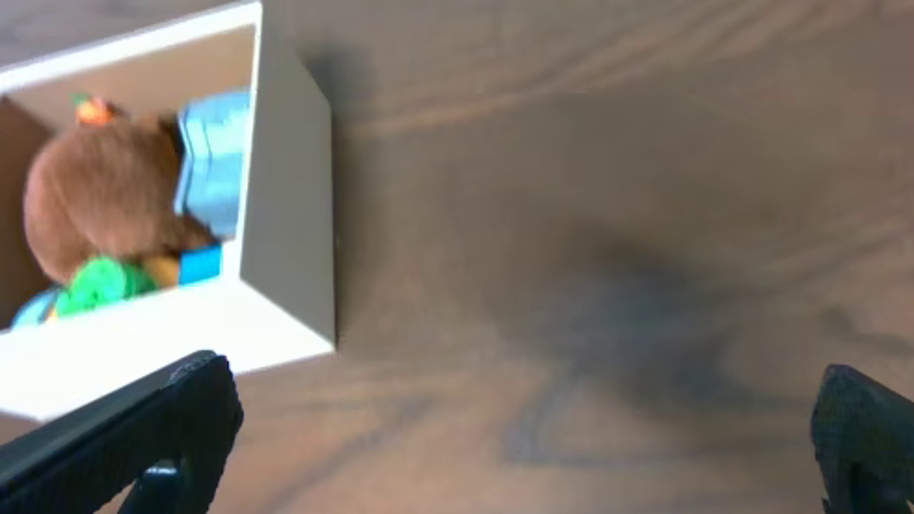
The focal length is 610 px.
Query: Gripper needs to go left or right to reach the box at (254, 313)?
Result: left
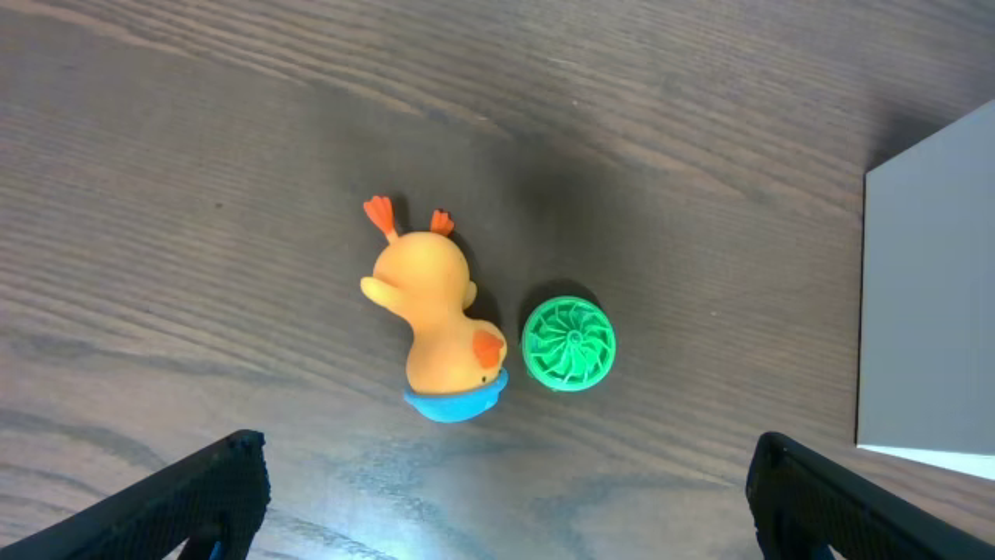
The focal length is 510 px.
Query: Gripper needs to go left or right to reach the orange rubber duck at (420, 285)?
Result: left
